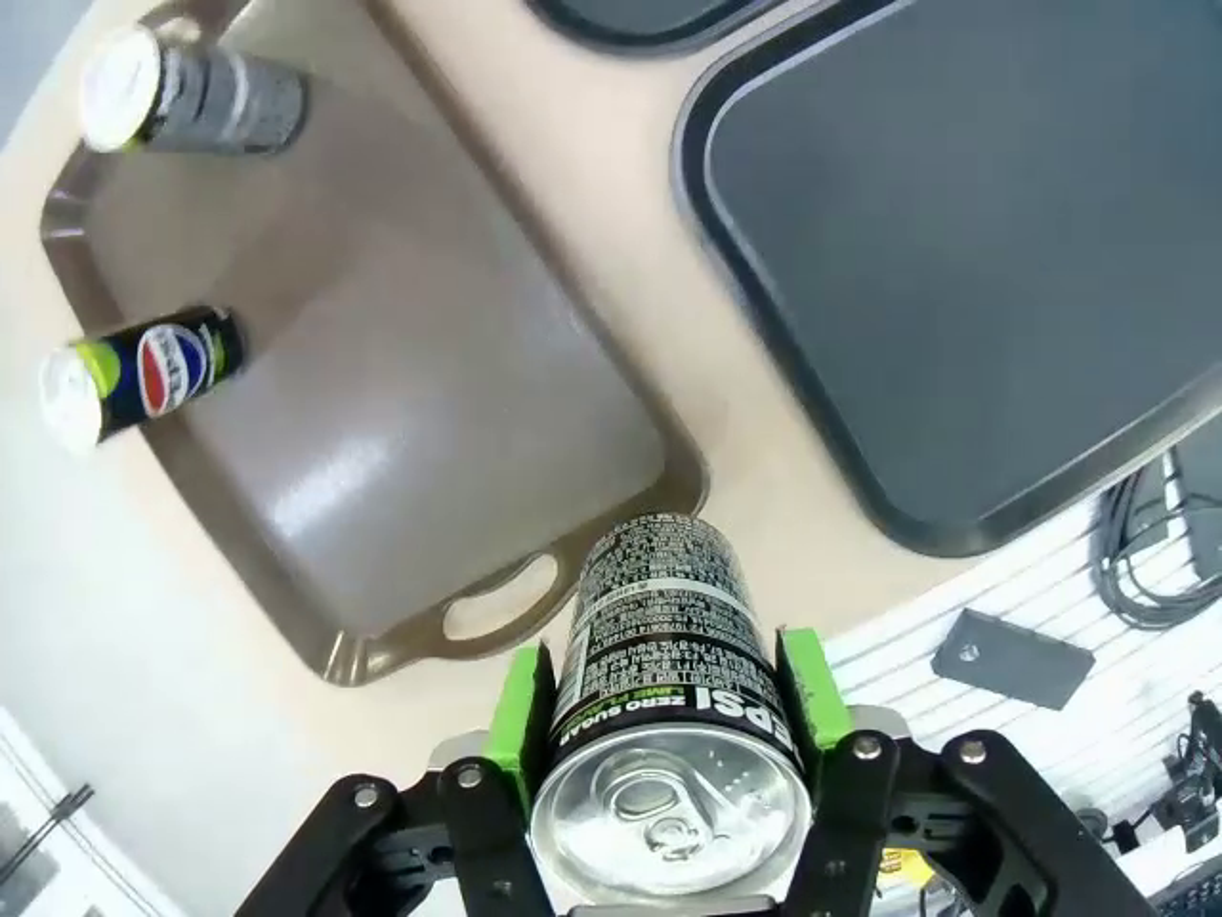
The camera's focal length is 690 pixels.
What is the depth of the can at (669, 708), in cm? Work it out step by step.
Physical size: about 4.2 cm
Edges: (554, 708), (783, 708)
Size in pixels = 783 - 554 = 229 px
Distance = focal length * physical size / size in pixels = 690 * 4.2 / 229 = 12.7 cm
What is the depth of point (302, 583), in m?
0.40
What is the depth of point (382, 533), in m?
0.38
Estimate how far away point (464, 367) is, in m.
0.33
